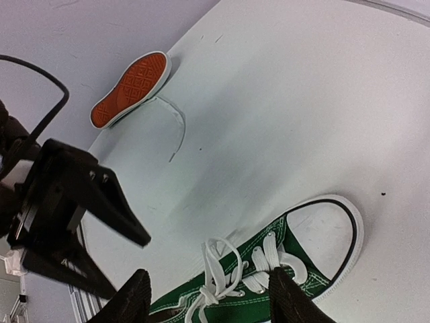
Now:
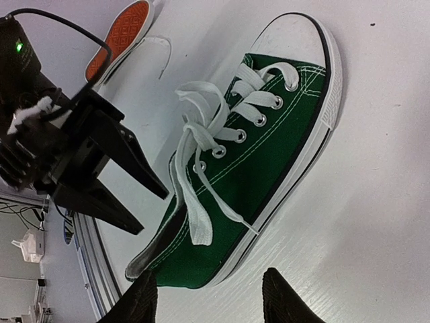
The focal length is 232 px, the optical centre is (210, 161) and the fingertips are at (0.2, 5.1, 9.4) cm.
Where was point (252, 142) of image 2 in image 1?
[246, 299]
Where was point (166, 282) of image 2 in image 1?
out of view
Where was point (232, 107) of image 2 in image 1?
[241, 274]
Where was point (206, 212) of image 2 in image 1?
out of view
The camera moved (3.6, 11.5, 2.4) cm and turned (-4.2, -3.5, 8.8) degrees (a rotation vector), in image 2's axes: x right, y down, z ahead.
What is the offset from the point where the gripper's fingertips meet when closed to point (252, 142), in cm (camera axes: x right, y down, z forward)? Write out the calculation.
Match in image 1: (246, 299)
Lens distortion: too large to triangulate
Depth: about 15.7 cm
Right of the camera = (x - centre x) * depth / focal length = (252 - 210) * 15.7 / 232 = 2.8 cm
Down from the camera = (y - centre y) * depth / focal length = (142 - 161) * 15.7 / 232 = -1.3 cm
From the fingertips = (right, down, depth) - fingertips = (2.8, -1.3, 15.7) - (0.2, 5.1, 9.4) = (2.6, -6.4, 6.3) cm
If I closed now, would that point be between the fingertips? no
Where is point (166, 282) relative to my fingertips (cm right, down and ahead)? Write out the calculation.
Match in image 1: out of view, so can't triangulate
Depth: about 16.1 cm
Right of the camera: about -3.3 cm
Down from the camera: about 9.3 cm
From the fingertips = (right, down, depth) - fingertips = (-3.3, 9.3, 16.1) - (0.2, 5.1, 9.4) = (-3.5, 4.2, 6.7) cm
If I closed now, would that point be between the fingertips? no
